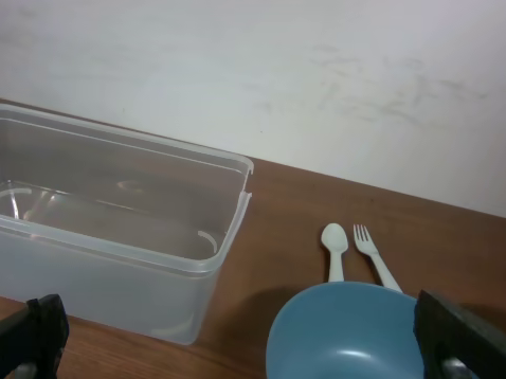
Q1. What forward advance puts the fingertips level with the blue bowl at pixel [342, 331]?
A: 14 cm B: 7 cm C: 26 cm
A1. A

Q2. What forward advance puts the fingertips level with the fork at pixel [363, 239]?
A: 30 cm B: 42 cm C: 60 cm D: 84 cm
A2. A

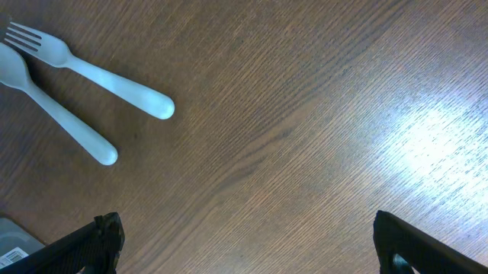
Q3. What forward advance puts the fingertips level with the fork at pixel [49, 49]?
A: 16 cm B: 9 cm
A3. A

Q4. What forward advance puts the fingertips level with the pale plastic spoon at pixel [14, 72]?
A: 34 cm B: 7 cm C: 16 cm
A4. C

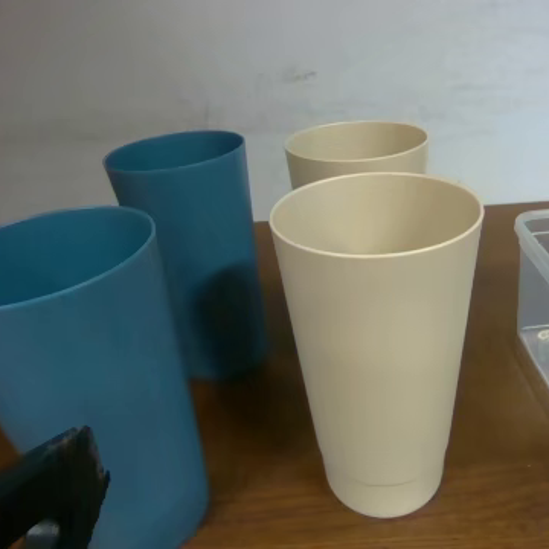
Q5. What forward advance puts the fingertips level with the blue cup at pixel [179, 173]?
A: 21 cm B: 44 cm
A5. A

